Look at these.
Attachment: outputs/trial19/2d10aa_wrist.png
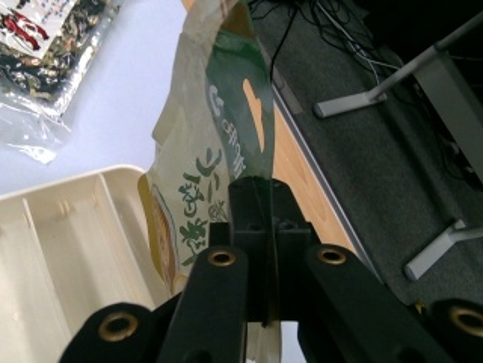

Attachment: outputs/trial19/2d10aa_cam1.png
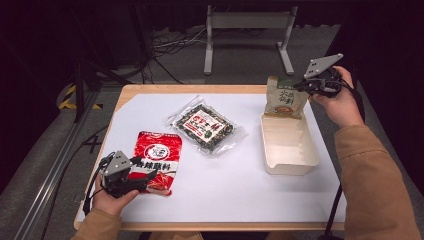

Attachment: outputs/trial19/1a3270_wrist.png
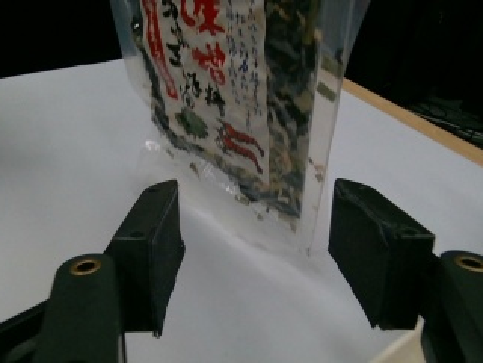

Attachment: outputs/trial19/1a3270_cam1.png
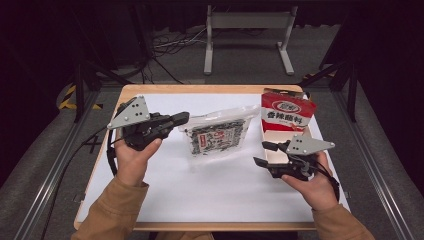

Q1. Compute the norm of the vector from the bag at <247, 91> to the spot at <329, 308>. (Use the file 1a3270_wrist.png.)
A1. Around 16.8 cm

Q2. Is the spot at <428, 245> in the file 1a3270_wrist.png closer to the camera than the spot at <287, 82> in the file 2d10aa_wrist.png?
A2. Yes

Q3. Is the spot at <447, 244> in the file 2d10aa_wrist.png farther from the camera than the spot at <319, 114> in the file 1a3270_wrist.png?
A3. Yes

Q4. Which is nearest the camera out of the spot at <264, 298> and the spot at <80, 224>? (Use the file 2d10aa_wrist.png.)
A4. The spot at <264, 298>

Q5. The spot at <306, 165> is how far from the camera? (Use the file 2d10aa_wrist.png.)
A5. Around 43.0 cm

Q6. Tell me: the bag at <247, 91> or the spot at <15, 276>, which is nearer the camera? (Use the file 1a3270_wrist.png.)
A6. The bag at <247, 91>

